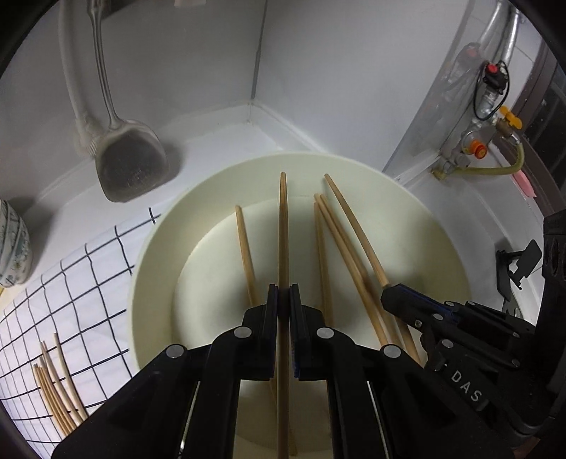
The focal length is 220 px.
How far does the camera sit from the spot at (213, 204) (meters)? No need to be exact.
0.19
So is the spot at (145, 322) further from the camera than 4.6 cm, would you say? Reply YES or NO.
YES
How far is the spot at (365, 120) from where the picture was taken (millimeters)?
202
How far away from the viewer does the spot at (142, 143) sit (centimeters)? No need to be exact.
19
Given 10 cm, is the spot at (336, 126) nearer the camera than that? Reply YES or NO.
NO
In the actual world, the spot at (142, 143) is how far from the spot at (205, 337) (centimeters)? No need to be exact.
22
